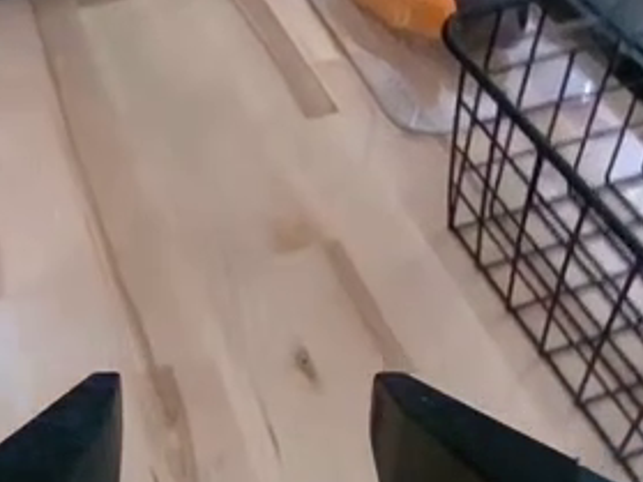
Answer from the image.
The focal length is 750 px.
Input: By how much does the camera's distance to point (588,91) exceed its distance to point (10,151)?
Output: 3.4 in.
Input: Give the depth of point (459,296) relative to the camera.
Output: 15.7 in.
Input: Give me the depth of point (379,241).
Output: 16.4 in.
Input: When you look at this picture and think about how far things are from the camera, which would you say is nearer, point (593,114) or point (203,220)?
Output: Point (203,220).
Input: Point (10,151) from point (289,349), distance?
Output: 8.5 in.
